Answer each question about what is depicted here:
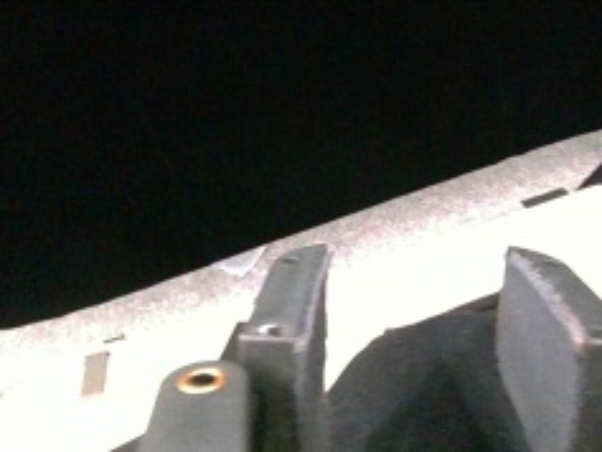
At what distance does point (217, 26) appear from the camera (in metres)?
0.958

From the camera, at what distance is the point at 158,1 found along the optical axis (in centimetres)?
91.5

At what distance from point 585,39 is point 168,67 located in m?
0.852

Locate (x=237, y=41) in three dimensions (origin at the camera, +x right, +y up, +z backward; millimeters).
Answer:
(-106, 316, -980)

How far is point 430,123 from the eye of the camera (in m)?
1.181

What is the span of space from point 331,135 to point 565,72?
541 mm

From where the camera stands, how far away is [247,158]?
3.701 ft

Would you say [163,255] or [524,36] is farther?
[163,255]

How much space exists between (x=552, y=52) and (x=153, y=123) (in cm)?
82.2

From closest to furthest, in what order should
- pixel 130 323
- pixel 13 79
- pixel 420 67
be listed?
pixel 13 79, pixel 420 67, pixel 130 323

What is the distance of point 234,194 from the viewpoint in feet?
3.846

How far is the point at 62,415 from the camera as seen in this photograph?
0.463 meters

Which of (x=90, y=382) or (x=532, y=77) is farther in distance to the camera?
(x=532, y=77)

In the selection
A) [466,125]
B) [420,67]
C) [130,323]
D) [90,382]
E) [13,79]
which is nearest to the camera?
[90,382]

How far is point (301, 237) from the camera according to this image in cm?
130.7

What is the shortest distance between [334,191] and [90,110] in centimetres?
50.9

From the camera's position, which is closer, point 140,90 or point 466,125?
point 140,90

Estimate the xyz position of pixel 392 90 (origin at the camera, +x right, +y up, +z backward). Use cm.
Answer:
(18.6, 27.2, -110.6)

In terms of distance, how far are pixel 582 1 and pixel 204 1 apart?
2.438 feet

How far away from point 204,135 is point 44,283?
0.474 m

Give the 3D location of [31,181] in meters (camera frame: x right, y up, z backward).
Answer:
(-0.482, 0.079, -1.055)

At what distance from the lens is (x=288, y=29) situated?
98.8 cm

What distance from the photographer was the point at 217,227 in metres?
1.215
